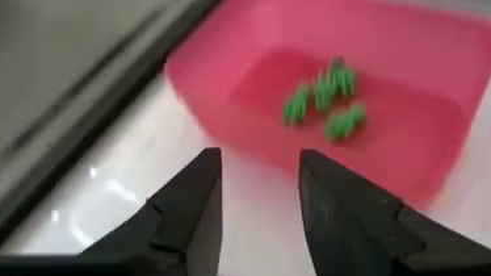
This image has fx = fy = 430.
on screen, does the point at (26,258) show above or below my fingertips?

below

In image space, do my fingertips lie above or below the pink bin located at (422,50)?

below

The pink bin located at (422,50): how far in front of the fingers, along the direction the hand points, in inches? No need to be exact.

roughly 7 in

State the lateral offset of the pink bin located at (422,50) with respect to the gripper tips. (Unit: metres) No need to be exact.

right by 0.13 m

